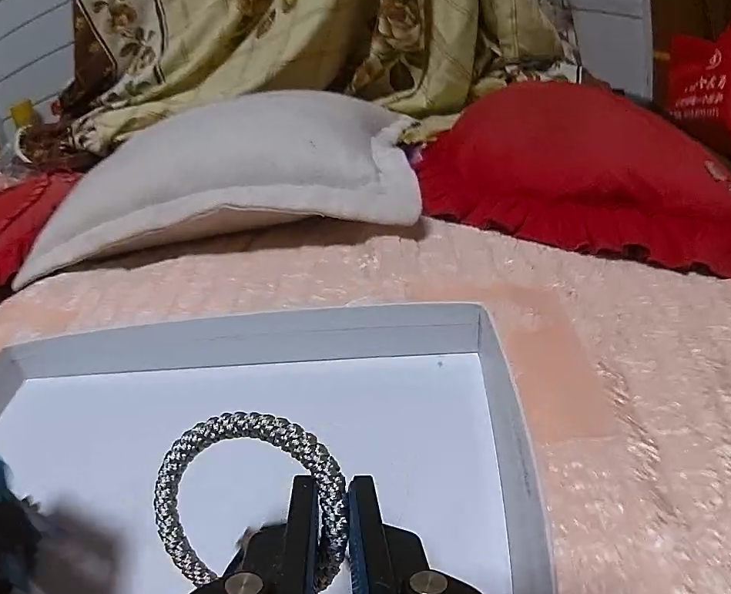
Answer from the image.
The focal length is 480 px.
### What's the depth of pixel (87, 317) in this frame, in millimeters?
356 mm.

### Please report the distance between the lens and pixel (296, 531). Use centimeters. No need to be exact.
9 cm.

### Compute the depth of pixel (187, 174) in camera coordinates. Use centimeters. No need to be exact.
39 cm.

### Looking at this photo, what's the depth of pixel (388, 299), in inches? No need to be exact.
13 in.

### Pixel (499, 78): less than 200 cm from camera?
Yep.

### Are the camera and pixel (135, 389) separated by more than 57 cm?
Nope.

